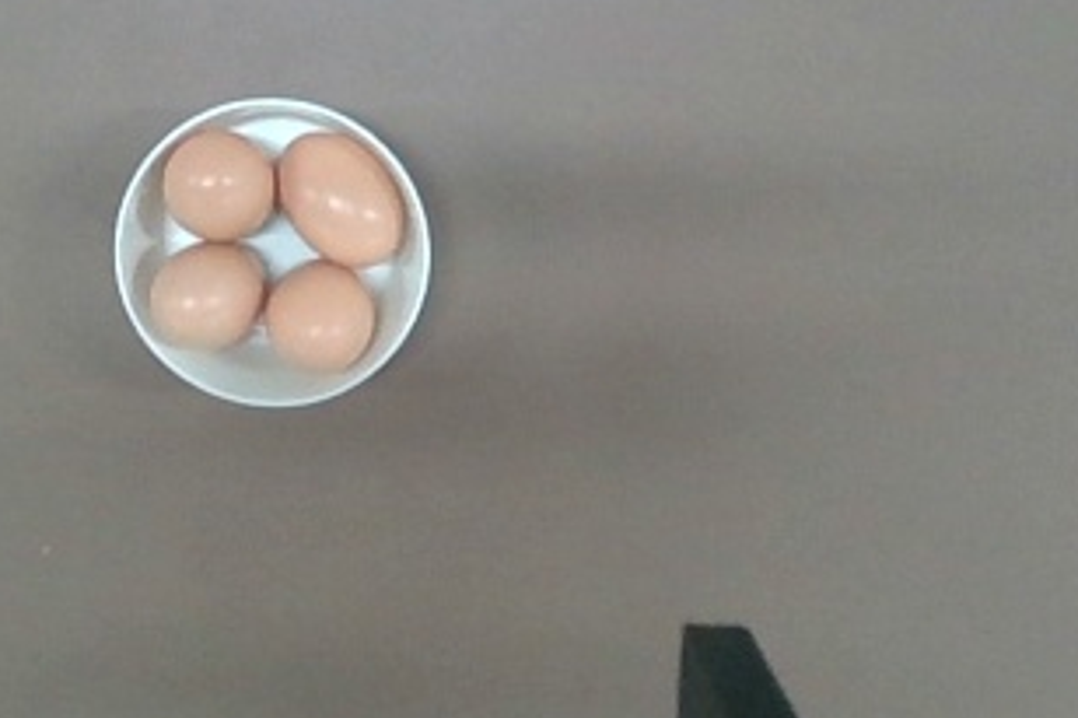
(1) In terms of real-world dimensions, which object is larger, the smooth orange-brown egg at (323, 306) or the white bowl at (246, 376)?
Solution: The white bowl
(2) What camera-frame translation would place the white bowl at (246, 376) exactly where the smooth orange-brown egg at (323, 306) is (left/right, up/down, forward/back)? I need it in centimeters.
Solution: 3.0 centimeters right, 2.8 centimeters up and 1.2 centimeters back
